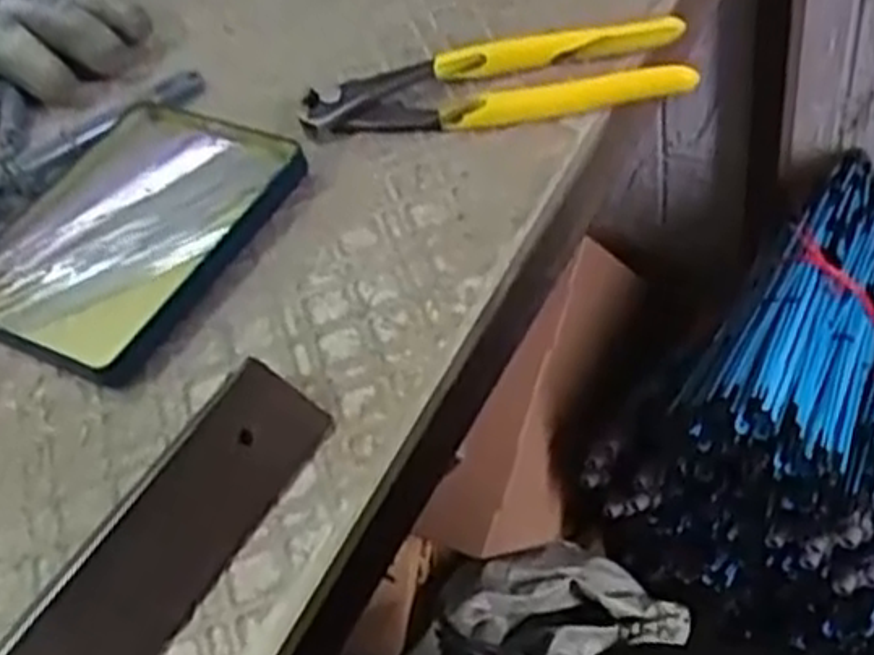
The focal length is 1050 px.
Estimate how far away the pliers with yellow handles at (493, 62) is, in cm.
44.9
